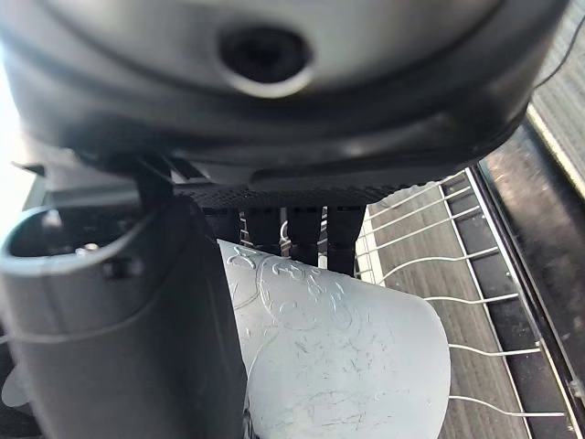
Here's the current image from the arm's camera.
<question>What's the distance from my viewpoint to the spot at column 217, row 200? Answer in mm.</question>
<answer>86 mm or so.</answer>
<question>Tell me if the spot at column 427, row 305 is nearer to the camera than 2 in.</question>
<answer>nope</answer>
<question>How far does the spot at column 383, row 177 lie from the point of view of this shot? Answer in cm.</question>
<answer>Maybe 6.6 cm.</answer>
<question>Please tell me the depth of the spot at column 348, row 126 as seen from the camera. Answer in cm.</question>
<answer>It's 5.3 cm away.</answer>
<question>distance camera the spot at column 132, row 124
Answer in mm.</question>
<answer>Somewhere near 49 mm.</answer>
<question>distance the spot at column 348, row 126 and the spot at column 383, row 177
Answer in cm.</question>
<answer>I get 1.8 cm.</answer>
